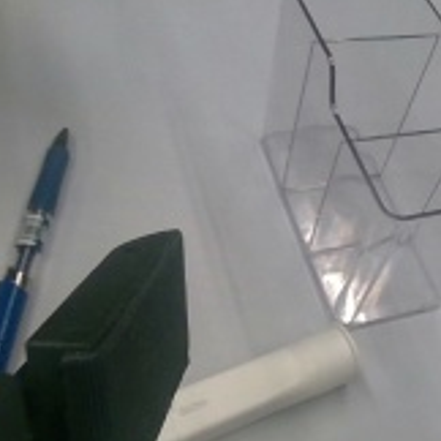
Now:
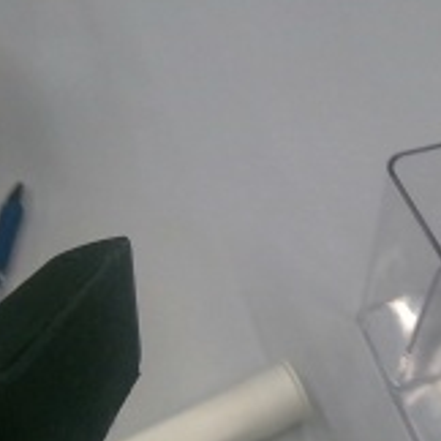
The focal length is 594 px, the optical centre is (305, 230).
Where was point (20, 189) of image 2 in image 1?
[65, 134]
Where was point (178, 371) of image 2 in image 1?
[225, 327]
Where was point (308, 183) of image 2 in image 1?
hidden
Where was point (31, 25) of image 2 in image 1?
out of view
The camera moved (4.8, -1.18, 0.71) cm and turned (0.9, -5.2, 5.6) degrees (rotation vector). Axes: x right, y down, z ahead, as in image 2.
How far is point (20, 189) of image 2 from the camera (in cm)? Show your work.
In image 1: (65, 134)
Lens distortion: small
Corrected for the turn = (65, 134) rotated by (-0.9, 5.2, -5.6) degrees = (119, 167)
Disparity in x = 119 - 20 = 99 px
Pixels from centre = 119 - 305 = -186 px
Depth = (focal length * move right - pixels from centre * move ahead) / disparity = (594 * 4.8 - (-186) * 0.71) / 99 = (2851.2 - (-132.06)) / 99 = 2983.26 / 99 = 30.1 cm
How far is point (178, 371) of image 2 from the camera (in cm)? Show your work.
In image 1: (225, 327)
Lens distortion: small
Corrected for the turn = (225, 327) rotated by (-0.9, 5.2, -5.6) degrees = (289, 341)
Disparity in x = 289 - 178 = 111 px
Pixels from centre = 289 - 305 = -16 px
Depth = (focal length * move right - pixels from centre * move ahead) / disparity = (594 * 4.8 - (-16) * 0.71) / 111 = (2851.2 - (-11.36)) / 111 = 2862.56 / 111 = 25.8 cm
